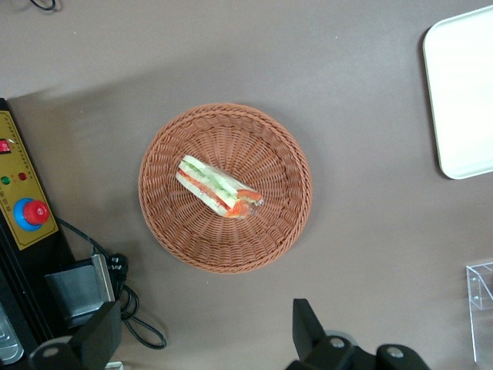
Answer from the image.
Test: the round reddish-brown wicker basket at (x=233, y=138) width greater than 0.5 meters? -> No
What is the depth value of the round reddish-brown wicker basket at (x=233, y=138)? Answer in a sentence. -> The photo places the round reddish-brown wicker basket at (x=233, y=138) at a depth of 0.515 meters.
